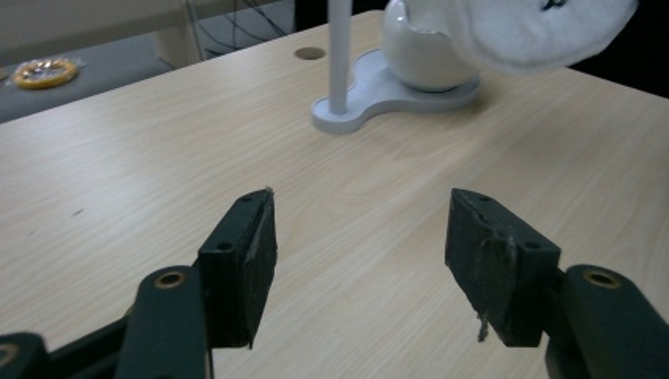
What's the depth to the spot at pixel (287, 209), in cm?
Around 29.1 centimetres.
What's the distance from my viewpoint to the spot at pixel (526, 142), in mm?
Around 368 millimetres.
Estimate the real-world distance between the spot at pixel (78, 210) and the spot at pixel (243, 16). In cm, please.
Around 246.7 centimetres.
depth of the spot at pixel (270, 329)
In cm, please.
Around 21.7 centimetres.
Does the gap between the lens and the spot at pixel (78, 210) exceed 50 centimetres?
No.
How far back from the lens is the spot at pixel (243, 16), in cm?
Around 238.4 centimetres.
